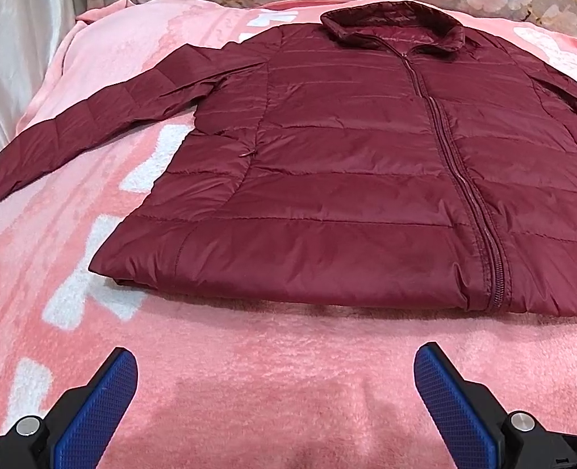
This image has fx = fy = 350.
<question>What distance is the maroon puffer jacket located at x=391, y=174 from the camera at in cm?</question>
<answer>25.7 cm</answer>
